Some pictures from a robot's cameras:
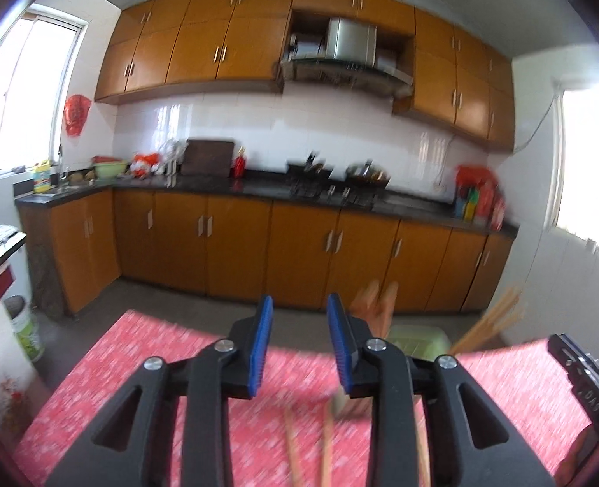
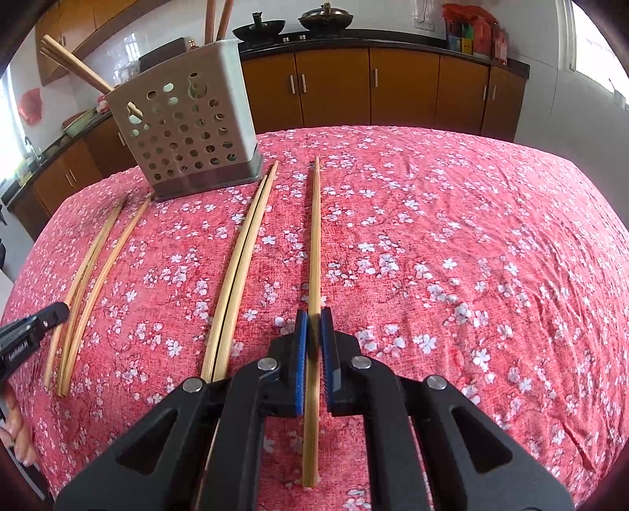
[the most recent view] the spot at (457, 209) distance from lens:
0.184 m.
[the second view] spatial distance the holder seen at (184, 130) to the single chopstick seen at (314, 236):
0.158 m.
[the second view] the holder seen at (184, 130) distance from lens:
0.180 m.
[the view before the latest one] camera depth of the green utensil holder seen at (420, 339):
0.287 m.
